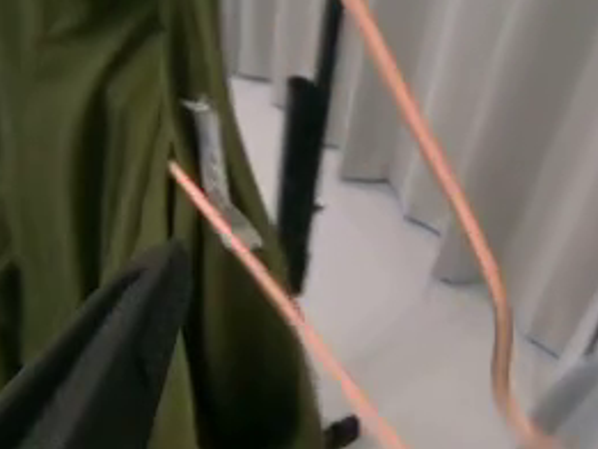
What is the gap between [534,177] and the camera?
1.414m

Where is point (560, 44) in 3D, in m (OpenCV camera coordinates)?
(0.448, -0.309, 1.236)

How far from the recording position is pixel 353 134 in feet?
5.864

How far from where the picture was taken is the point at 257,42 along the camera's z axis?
2030 millimetres

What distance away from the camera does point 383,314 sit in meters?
1.542

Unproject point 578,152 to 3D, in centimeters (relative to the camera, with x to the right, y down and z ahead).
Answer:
(50.3, -13.2, 128.4)

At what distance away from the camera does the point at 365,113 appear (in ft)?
5.722

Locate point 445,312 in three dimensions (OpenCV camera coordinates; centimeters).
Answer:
(32.0, 18.8, 156.7)

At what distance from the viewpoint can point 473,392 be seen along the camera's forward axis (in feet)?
4.623

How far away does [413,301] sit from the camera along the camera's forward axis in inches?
62.25

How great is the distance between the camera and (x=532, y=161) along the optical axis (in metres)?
1.396

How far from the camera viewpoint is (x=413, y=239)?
1735 mm
